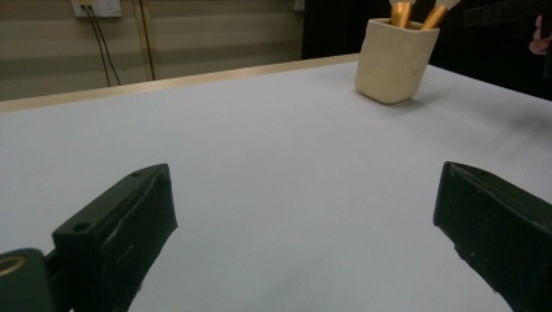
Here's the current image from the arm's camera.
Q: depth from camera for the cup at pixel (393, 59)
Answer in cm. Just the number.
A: 39.1
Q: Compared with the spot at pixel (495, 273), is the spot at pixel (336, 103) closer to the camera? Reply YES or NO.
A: NO.
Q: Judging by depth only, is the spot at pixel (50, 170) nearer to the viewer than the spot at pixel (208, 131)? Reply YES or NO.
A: YES.
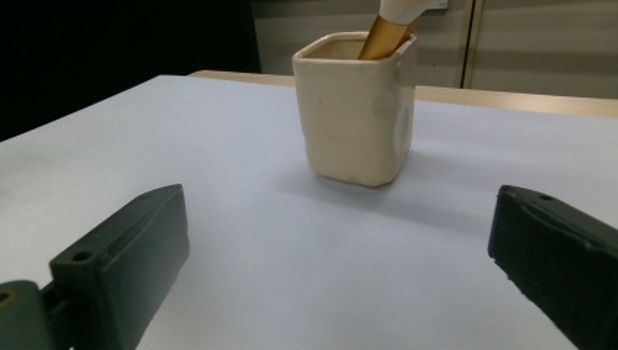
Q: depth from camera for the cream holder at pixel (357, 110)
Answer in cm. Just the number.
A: 22.7
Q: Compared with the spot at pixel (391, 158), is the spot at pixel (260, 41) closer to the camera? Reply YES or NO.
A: NO.
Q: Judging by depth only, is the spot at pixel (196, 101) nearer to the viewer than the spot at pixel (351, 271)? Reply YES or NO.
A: NO.
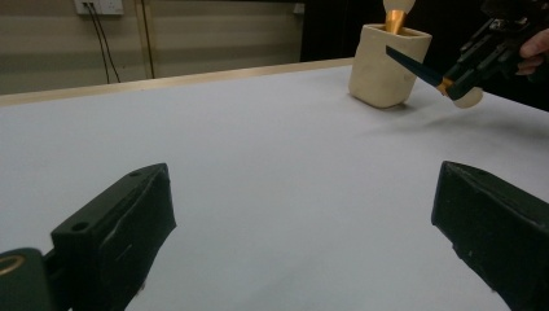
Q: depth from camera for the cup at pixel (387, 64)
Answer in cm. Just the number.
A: 39.8
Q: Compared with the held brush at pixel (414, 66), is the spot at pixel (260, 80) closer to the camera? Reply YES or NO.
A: NO.
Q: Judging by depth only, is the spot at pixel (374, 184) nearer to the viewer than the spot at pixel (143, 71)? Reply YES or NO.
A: YES.
